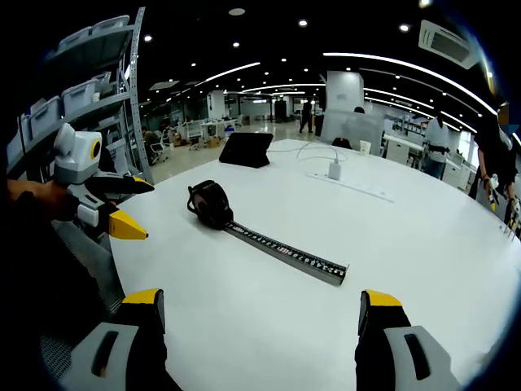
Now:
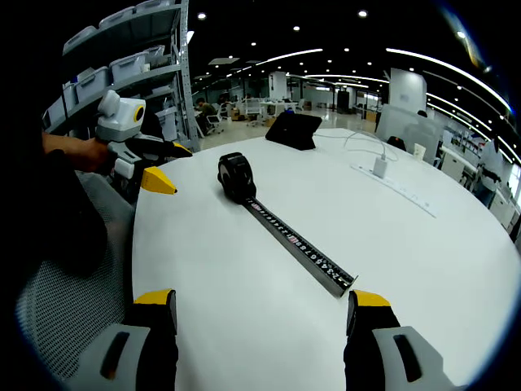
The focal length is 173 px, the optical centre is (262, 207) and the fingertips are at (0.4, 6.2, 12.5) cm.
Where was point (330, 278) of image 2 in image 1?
[327, 273]
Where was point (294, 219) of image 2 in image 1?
[275, 233]
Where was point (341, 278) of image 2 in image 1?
[336, 270]
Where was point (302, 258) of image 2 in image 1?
[297, 264]
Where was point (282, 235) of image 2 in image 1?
[272, 249]
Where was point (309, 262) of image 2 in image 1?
[304, 265]
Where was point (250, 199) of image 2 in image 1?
[229, 224]
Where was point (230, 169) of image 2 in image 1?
[207, 198]
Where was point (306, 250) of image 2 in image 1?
[299, 256]
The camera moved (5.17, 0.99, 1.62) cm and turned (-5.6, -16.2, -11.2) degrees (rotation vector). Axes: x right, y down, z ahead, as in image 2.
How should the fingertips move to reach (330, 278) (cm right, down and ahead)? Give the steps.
Match in image 1: (327, 273)
Lens distortion: large, but it has little effect on this depth
With the camera's turn undone = (327, 273) rotated by (5.6, 16.2, 11.2) degrees = (372, 280)
Shift in x = 372 - 330 = 42 px
Pixels from centre = 372 - 262 = 110 px
Depth = (focal length * move right - pixels from centre * move ahead) / shift = (173 * 5.17 - 110 * 1.62) / 42 = (894.41 - 178.2) / 42 = 716.21 / 42 = 17.1 cm
Right of the camera ~ 7.5 cm
Down from the camera ~ 8.0 cm
Offset = (right, down, depth) - fingertips = (7.5, 8.0, 17.1) - (0.4, 6.2, 12.5) = (7.1, 1.8, 4.6) cm
Would the fingertips close on that exact spot? no
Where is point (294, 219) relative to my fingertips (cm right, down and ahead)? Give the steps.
Match in image 1: (275, 233)
Lens distortion: small
With the camera's turn undone = (275, 233) rotated by (5.6, 16.2, 11.2) degrees = (322, 224)
Shift in x = 322 - 294 = 28 px
Pixels from centre = 322 - 262 = 60 px
Depth = (focal length * move right - pixels from centre * move ahead) / shift = (173 * 5.17 - 60 * 1.62) / 28 = (894.41 - 97.2) / 28 = 797.21 / 28 = 28.5 cm
Right of the camera = (x - centre x) * depth / focal length = (294 - 262) * 28.5 / 173 = 5.3 cm
Down from the camera = (y - centre y) * depth / focal length = (219 - 207) * 28.5 / 173 = 2.0 cm
Offset = (right, down, depth) - fingertips = (5.3, 2.0, 28.5) - (0.4, 6.2, 12.5) = (4.9, -4.2, 16.0) cm
Would the fingertips close on that exact spot? no
